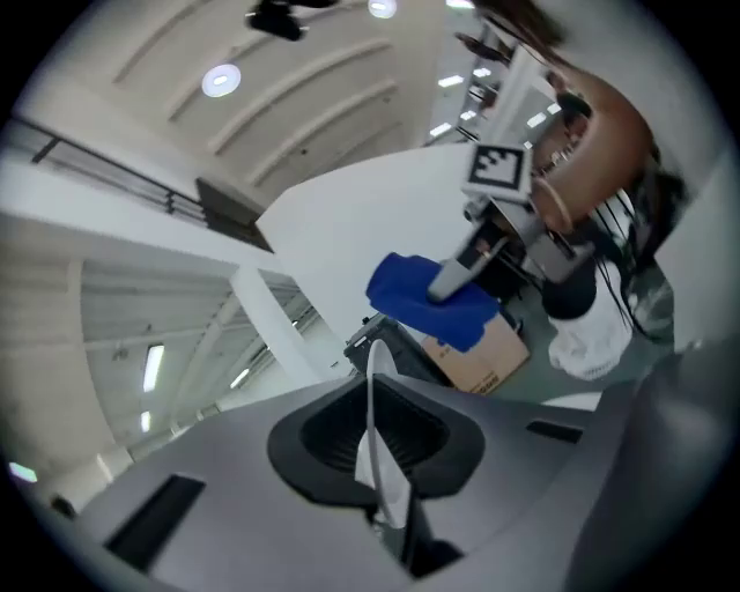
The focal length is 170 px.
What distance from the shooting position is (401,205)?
7.783 ft

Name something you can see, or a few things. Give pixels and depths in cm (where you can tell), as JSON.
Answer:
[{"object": "plate", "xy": [384, 361]}, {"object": "cloth", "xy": [429, 304], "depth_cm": 19.1}]

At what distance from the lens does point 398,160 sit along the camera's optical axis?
2.435m

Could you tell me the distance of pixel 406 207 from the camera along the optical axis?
236.3cm

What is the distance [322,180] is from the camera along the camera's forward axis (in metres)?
2.593

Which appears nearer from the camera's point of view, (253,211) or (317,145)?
(253,211)

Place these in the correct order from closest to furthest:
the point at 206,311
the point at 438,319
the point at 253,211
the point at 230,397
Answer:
the point at 438,319, the point at 206,311, the point at 253,211, the point at 230,397

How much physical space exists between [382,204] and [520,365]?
2.538 meters

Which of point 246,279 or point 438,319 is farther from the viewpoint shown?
point 246,279

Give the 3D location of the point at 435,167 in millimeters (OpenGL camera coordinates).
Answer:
(1065, 2023, -2330)

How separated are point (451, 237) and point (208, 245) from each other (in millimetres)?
2866

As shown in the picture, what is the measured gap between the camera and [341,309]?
2.359 meters

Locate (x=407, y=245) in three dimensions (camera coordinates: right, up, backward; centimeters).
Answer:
(53.7, 66.1, -232.5)

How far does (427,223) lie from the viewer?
231.6 centimetres

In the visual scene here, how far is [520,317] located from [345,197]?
2872 mm

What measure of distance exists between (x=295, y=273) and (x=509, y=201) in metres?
2.704

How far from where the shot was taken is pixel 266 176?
432.9 centimetres

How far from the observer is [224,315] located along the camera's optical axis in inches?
84.24
